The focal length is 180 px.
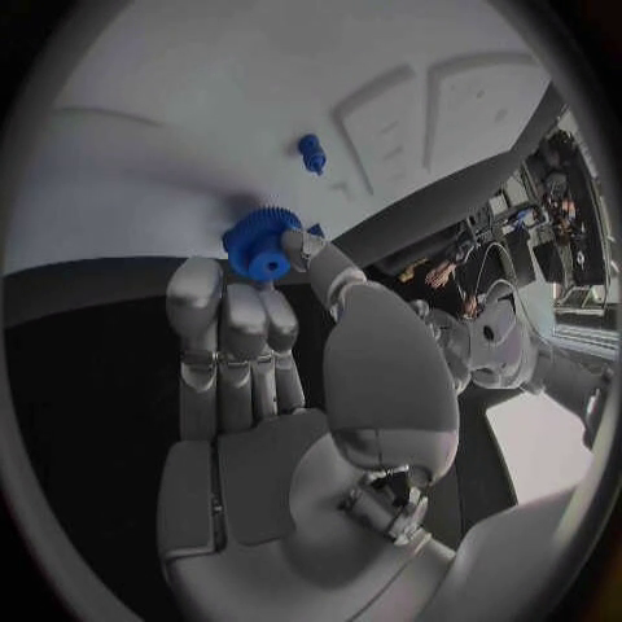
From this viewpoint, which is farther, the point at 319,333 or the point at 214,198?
the point at 319,333

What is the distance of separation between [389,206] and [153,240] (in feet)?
0.954

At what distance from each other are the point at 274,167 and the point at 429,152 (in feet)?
0.470

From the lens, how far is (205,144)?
0.065 m

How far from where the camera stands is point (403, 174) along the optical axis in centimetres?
14.2

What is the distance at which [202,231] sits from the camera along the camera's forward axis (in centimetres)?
12.7

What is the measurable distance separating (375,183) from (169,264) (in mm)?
228

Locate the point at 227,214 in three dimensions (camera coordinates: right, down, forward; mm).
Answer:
(-63, -62, 124)

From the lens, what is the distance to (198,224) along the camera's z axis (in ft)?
0.386

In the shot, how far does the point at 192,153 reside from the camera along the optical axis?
65 millimetres

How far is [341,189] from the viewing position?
150 mm

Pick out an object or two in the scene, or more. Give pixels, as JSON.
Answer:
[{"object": "blue gear", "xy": [263, 242]}]

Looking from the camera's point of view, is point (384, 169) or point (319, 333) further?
point (319, 333)

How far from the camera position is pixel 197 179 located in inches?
3.20

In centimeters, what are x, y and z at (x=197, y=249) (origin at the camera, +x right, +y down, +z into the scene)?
(-10.5, -4.8, 14.6)

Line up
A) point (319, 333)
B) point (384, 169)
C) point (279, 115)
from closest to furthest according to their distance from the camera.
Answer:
1. point (279, 115)
2. point (384, 169)
3. point (319, 333)

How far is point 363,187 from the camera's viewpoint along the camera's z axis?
0.153m

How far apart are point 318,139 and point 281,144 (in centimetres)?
2.3
